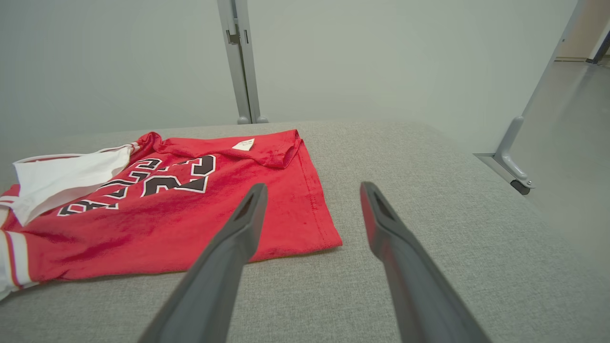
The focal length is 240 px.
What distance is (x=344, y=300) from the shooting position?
7.96 inches

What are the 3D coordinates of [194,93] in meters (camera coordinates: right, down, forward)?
(-0.354, -0.251, 0.753)

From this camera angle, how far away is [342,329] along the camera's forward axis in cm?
18.7

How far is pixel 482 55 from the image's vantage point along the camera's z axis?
0.718 m

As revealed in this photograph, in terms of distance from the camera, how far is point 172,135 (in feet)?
1.431

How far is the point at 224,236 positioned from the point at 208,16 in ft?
2.483

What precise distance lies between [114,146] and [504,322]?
0.566m

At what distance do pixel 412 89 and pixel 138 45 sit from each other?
85.6 cm

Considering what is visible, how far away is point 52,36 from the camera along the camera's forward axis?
2.060ft

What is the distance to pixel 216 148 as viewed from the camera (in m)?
0.347

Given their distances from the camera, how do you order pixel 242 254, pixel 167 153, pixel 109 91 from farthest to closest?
pixel 109 91 → pixel 167 153 → pixel 242 254

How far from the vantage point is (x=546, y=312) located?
0.637ft

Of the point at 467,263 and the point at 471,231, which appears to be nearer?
the point at 467,263

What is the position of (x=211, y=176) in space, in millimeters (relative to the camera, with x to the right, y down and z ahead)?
(-118, 7, 299)

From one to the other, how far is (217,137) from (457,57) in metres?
0.762

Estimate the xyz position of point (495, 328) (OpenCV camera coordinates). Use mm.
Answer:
(157, 130, 185)

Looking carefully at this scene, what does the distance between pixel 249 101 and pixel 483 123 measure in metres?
0.850

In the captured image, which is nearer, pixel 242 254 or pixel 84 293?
pixel 242 254

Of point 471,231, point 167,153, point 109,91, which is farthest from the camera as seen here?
point 109,91

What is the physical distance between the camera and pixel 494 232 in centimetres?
25.9

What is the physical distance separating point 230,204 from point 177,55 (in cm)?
63.2

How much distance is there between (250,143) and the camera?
0.352 m

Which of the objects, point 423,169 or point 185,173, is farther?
point 423,169
